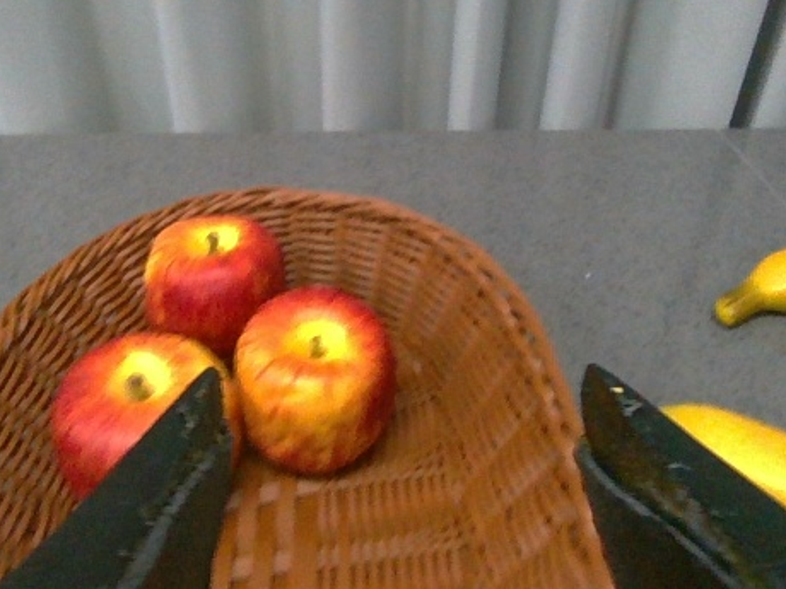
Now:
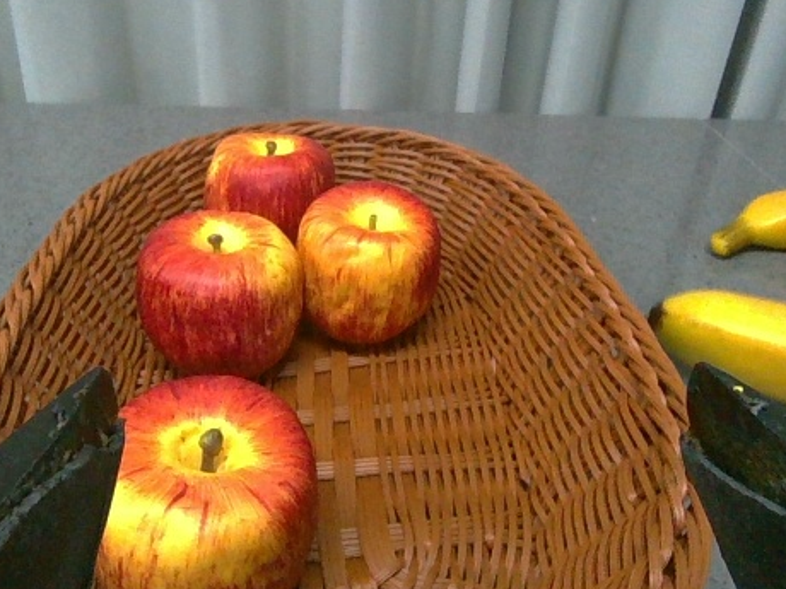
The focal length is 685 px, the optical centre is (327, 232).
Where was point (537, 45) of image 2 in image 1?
[536, 53]
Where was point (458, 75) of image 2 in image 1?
[450, 90]
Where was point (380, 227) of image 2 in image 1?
[322, 355]
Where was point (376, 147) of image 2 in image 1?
[339, 218]
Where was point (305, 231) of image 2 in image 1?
[240, 357]
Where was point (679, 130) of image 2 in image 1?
[692, 147]
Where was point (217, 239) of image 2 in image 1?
[137, 382]
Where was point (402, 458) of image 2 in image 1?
out of view
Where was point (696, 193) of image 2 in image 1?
[704, 234]
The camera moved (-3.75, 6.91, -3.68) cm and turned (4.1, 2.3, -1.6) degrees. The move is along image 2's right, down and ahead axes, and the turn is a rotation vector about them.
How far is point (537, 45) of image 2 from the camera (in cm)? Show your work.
Match in image 1: (536, 53)
Lens distortion: small
With the camera's turn undone = (536, 53) rotated by (-4.1, -2.3, 1.6) degrees = (507, 112)
Disparity in y = 112 − 45 = 67 px
Pixels from centre = 112 − 232 = -120 px
Depth = (focal length × move down − pixels from centre × move ahead) / disparity = (685 × 6.91 − (-120) × (-3.68)) / 67 = (4733.35 − 441.6) / 67 = 4291.75 / 67 = 64.1 cm
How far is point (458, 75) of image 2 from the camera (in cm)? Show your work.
Match in image 1: (450, 90)
Lens distortion: small
With the camera's turn undone = (450, 90) rotated by (-4.1, -2.3, 1.6) degrees = (424, 144)
Disparity in y = 144 − 75 = 69 px
Pixels from centre = 144 − 232 = -88 px
Depth = (focal length × move down − pixels from centre × move ahead) / disparity = (685 × 6.91 − (-88) × (-3.68)) / 69 = (4733.35 − 323.84) / 69 = 4409.51 / 69 = 63.9 cm
